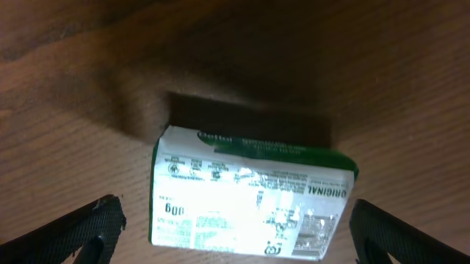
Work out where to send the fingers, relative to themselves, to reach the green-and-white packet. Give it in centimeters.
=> It's 0.7 centimetres right, 0.4 centimetres up and 1.0 centimetres forward.
